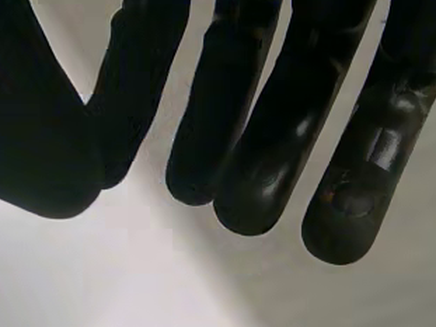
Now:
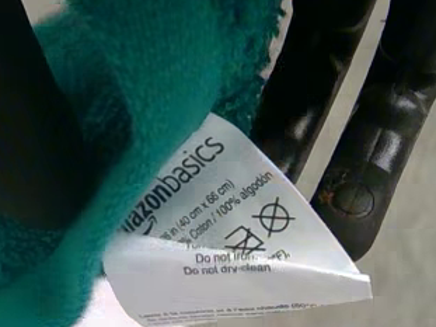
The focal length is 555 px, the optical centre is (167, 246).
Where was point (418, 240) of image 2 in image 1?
out of view
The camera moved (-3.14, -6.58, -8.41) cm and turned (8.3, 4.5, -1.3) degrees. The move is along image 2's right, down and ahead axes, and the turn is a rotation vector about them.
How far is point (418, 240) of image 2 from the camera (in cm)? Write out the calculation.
Same point in image 1: out of view, so can't triangulate
Depth by eye ≈ 64.9 cm
